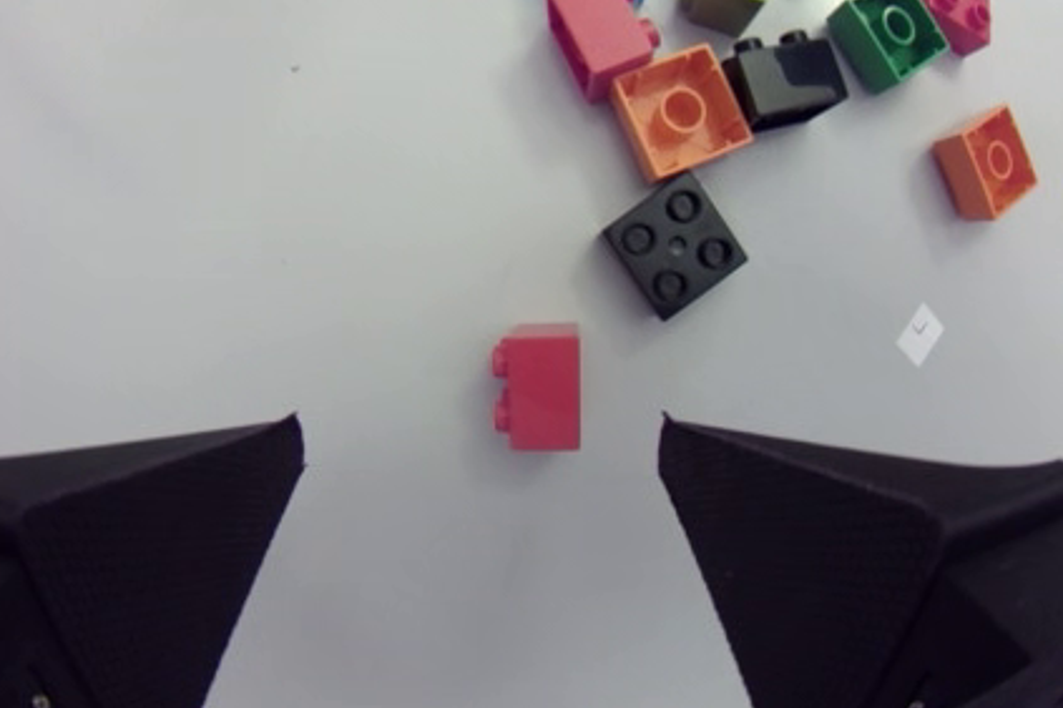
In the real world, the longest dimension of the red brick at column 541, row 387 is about 0.034 m.
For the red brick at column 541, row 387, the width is 0.021 m.
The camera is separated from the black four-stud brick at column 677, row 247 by 0.153 m.
